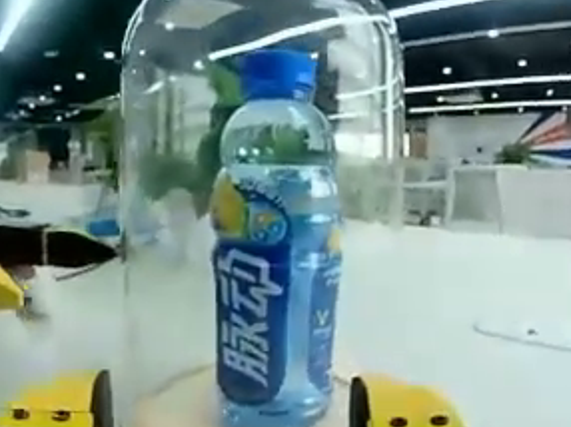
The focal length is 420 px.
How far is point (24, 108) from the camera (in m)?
5.028
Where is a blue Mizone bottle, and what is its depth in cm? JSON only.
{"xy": [278, 262], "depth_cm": 19.4}
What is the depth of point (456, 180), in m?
1.900
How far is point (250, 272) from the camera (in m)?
0.198
